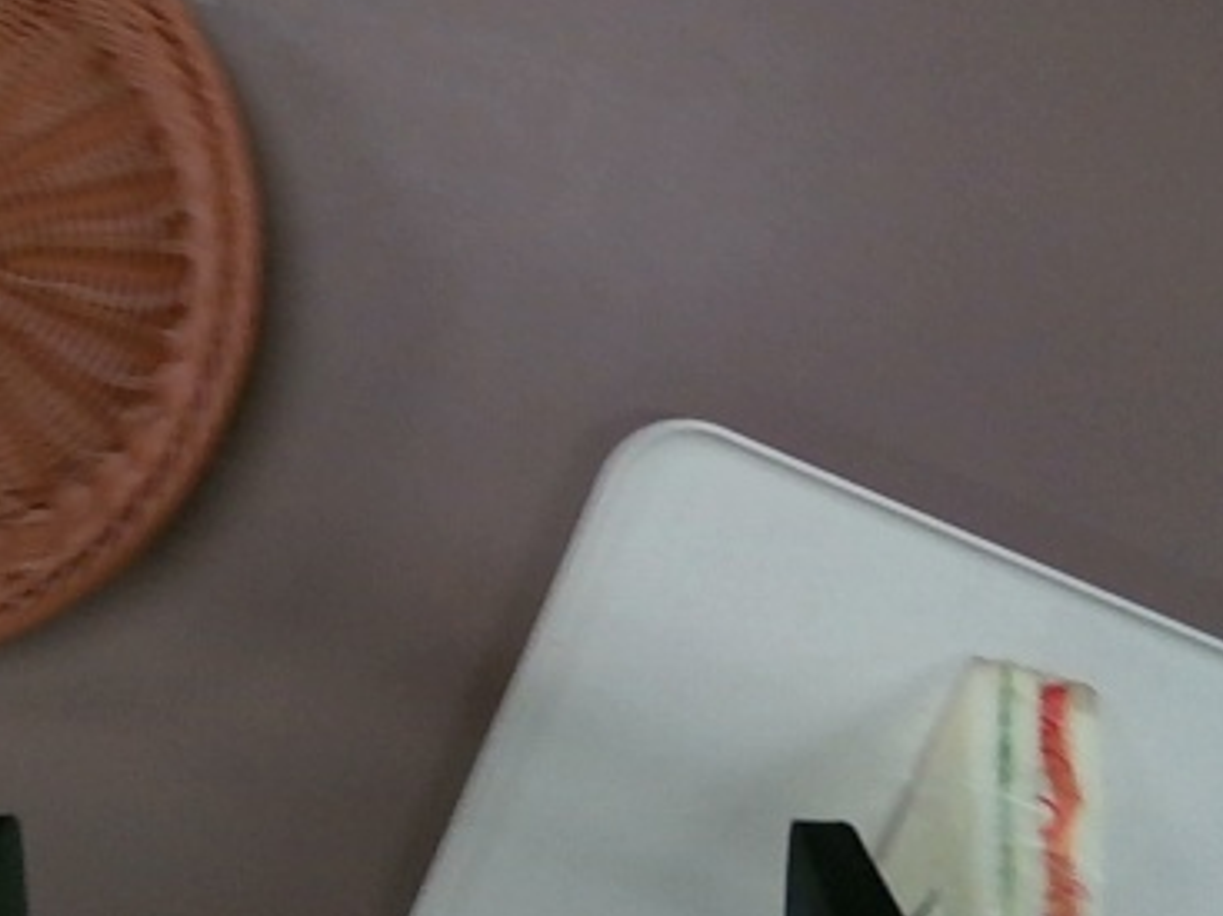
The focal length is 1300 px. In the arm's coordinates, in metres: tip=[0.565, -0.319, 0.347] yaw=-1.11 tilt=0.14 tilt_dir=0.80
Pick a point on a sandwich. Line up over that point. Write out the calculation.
Sandwich: pixel (1011, 834)
Going straight down, the gripper lands at: (518, 529)
Error right in the picture ≈ 0.172 m
Error up in the picture ≈ -0.102 m
Picture right, in the arm's axes = (cos(yaw), sin(yaw)) = (cos(-1.11), sin(-1.11)) = (0.445, -0.896)
Picture up, in the arm's axes = (-sin(yaw), cos(yaw)) = (0.896, 0.445)
Move = error right · picture right + error up · picture up = 0.172 · (0.445, -0.896) + (-0.102) · (0.896, 0.445) = (-0.015, -0.200) m
Target = tip + move = (0.565, -0.319) + (-0.015, -0.200) = (0.550, -0.519) m
Length of the move = √((-0.015)² + (-0.200)²) = 0.201 m
Lined up to begin with (within 0.02 m)? 0.201 ≥ 0.02, so no
